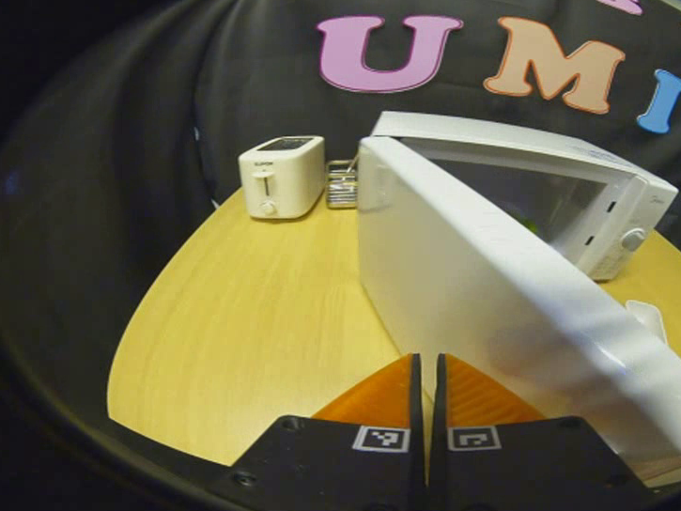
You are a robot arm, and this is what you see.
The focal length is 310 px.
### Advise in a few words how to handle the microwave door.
Push it gently along its hinge swing.

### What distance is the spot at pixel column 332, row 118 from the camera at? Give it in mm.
647 mm

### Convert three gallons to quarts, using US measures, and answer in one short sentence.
Three US gallons equal 12 quarts.

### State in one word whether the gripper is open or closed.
Closed

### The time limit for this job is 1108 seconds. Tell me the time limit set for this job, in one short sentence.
The time limit is 1108 seconds.

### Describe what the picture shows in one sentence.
A gripper with orange fingers faces a light wooden table holding a white microwave with its door open and a small toaster, in front of a dark cloth with colourful letters.

